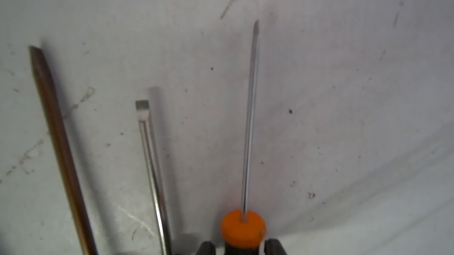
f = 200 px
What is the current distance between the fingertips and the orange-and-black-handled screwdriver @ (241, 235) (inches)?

That's about 0.6 in.

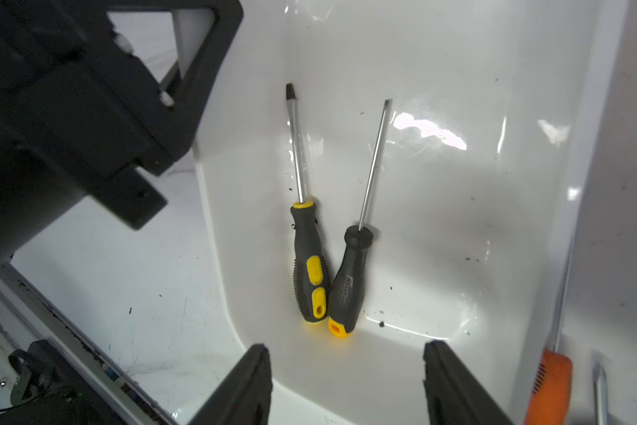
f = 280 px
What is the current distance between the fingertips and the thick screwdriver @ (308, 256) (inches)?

That's about 4.0 in.

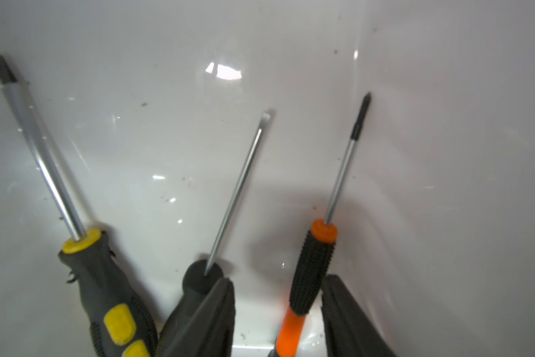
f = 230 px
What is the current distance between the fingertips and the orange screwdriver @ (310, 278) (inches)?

That's about 0.8 in.

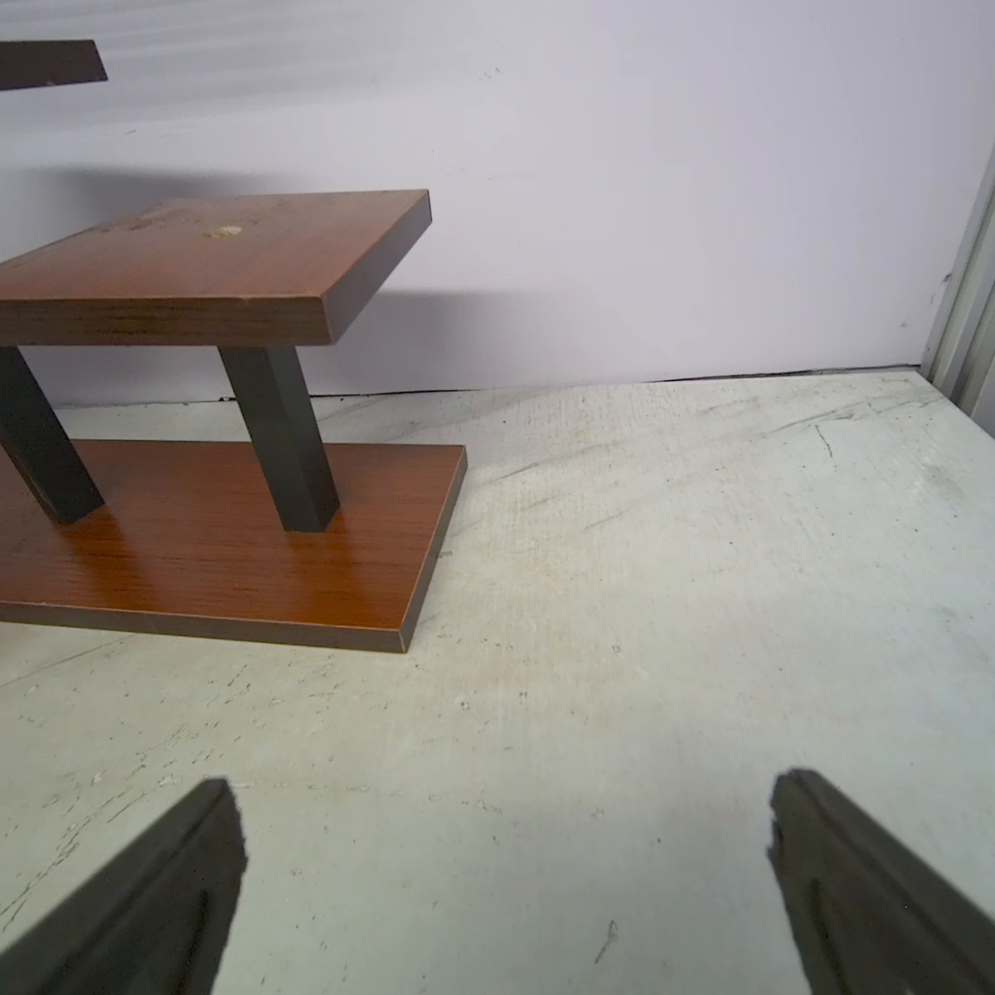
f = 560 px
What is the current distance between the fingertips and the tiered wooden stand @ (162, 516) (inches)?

That's about 13.3 in.

